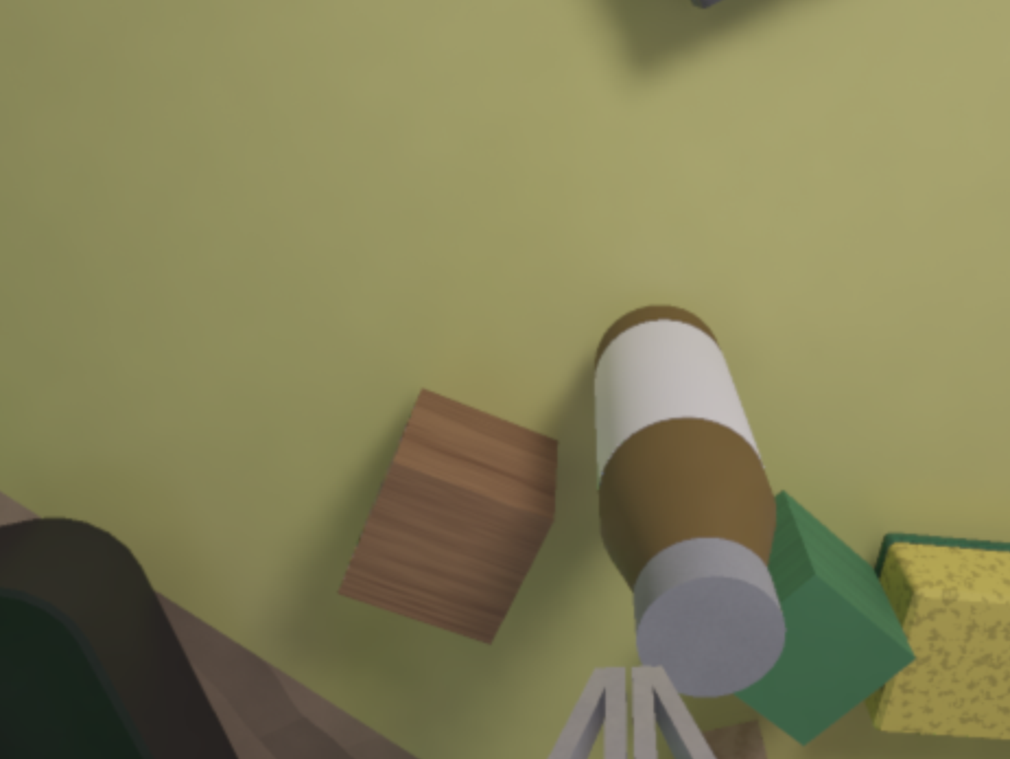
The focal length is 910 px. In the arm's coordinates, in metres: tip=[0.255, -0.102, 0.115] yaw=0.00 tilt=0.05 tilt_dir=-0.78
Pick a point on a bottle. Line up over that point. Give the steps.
Bottle: at (685, 504)
Where the gripper would land: (599, 244)
Offset right in the picture ≈ 0.016 m
Offset up in the picture ≈ -0.026 m
Picture right, in the arm's axes = (cos(yaw), sin(yaw)) = (cos(0.00), sin(0.00)) = (1.000, 0.000)
Picture up, in the arm's axes = (-sin(yaw), cos(yaw)) = (0.000, 1.000)
Move = offset right × picture right + offset up × picture up = 0.016 × (1.000, 0.000) + (-0.026) × (0.000, 1.000) = (0.016, -0.026) m
New position = tip + move = (0.255, -0.102) + (0.016, -0.026) = (0.271, -0.128) m
Distance to move = √(0.016² + (-0.026)²) = 0.031 m
Lined up before moving (within 0.02 m)? 0.031 ≥ 0.02, so no
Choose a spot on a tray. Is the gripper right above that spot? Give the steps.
Tray: at (53, 722)
Where the gripper would land: (599, 244)
Offset right in the picture ≈ -0.214 m
Offset up in the picture ≈ -0.182 m
Picture right, in the arm's axes = (cos(yaw), sin(yaw)) = (cos(0.00), sin(0.00)) = (1.000, 0.000)
Picture up, in the arm's axes = (-sin(yaw), cos(yaw)) = (0.000, 1.000)
Move = offset right × picture right + offset up × picture up = -0.214 × (1.000, 0.000) + (-0.182) × (0.000, 1.000) = (-0.214, -0.182) m
New position = tip + move = (0.255, -0.102) + (-0.214, -0.182) = (0.041, -0.284) m
Distance to move = √((-0.214)² + (-0.182)²) = 0.281 m
Lined up (within 0.02 m)? 0.281 ≥ 0.02, so no
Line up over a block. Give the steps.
Block: at (455, 519)
Where the gripper would land: (599, 244)
Offset right in the picture ≈ -0.045 m
Offset up in the picture ≈ -0.068 m
Picture right, in the arm's axes = (cos(yaw), sin(yaw)) = (cos(0.00), sin(0.00)) = (1.000, 0.000)
Picture up, in the arm's axes = (-sin(yaw), cos(yaw)) = (0.000, 1.000)
Move = offset right × picture right + offset up × picture up = -0.045 × (1.000, 0.000) + (-0.068) × (0.000, 1.000) = (-0.045, -0.068) m
New position = tip + move = (0.255, -0.102) + (-0.045, -0.068) = (0.210, -0.170) m
Distance to move = √((-0.045)² + (-0.068)²) = 0.082 m
Lined up before moving (within 0.02 m)? 0.082 ≥ 0.02, so no
